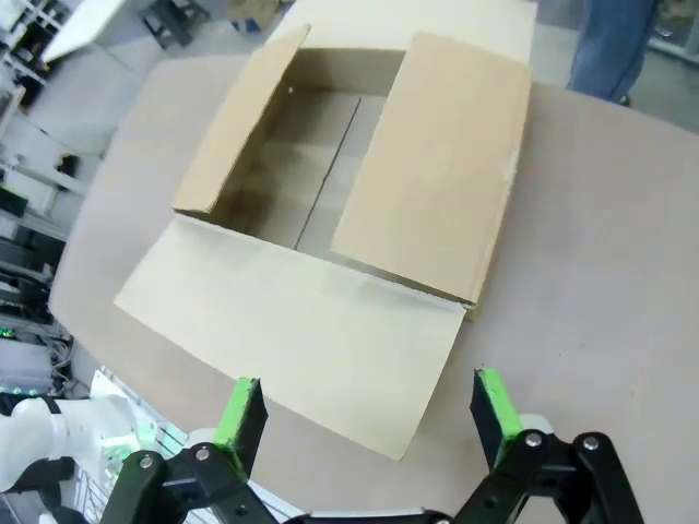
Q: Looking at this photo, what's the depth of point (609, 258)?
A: About 356 millimeters.
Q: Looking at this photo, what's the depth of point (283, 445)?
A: About 429 millimeters.
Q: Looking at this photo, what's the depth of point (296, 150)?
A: About 517 millimeters.
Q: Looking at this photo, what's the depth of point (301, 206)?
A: About 490 millimeters.
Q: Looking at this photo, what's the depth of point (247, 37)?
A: About 1866 millimeters.
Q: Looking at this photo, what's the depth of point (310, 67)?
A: About 484 millimeters.
